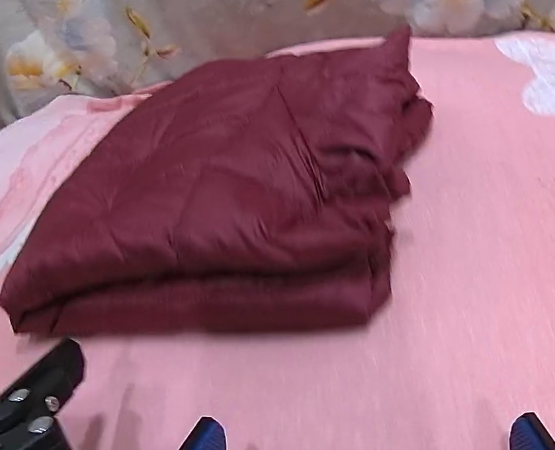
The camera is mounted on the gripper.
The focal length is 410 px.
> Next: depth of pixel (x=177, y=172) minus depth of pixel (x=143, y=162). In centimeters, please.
About -3.4 centimeters.
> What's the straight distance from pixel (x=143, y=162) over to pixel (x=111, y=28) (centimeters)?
About 54.3 centimeters.
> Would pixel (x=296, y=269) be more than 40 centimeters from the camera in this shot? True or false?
False.
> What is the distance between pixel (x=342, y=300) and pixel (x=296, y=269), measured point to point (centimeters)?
About 2.3 centimeters.
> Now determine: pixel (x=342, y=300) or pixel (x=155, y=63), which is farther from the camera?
Pixel (x=155, y=63).
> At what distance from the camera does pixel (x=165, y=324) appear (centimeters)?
About 19.5 centimeters.
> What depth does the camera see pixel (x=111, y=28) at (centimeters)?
About 61.1 centimeters.
